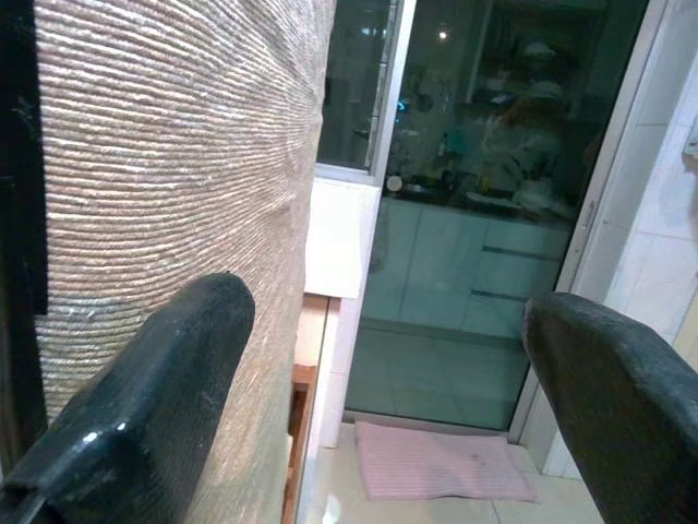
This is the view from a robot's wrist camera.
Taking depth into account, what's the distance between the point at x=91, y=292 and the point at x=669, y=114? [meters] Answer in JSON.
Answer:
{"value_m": 1.194}
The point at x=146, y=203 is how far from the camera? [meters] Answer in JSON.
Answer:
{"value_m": 0.089}
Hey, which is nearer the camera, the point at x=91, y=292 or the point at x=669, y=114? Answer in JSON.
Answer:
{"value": "point at x=91, y=292"}
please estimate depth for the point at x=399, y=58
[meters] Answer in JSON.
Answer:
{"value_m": 1.022}
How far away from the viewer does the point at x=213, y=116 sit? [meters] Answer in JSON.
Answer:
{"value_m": 0.102}
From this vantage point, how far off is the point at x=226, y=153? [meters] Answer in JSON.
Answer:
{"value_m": 0.108}
